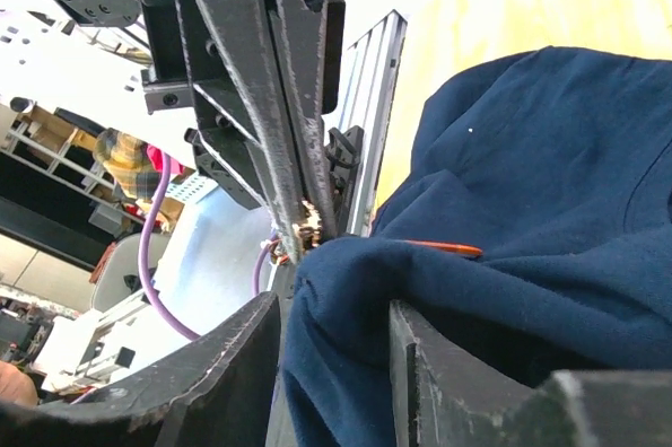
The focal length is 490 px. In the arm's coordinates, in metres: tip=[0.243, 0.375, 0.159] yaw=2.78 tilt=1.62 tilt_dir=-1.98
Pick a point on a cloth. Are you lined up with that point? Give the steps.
Cloth: pixel (598, 159)
Going straight down, the gripper lands at: (547, 429)
Error right in the picture ≈ 0.072 m
Error up in the picture ≈ 0.132 m
Picture right, in the arm's axes = (cos(yaw), sin(yaw)) = (cos(2.78), sin(2.78)) = (-0.935, 0.354)
Picture up, in the arm's axes = (-sin(yaw), cos(yaw)) = (-0.354, -0.935)
Move = error right × picture right + error up × picture up = 0.072 × (-0.935, 0.354) + 0.132 × (-0.354, -0.935) = (-0.114, -0.098) m
Target = tip + move = (0.243, 0.375) + (-0.114, -0.098) = (0.129, 0.277) m
Length of the move = √((-0.114)² + (-0.098)²) = 0.150 m
Lined up (within 0.02 m)? 0.150 ≥ 0.02, so no
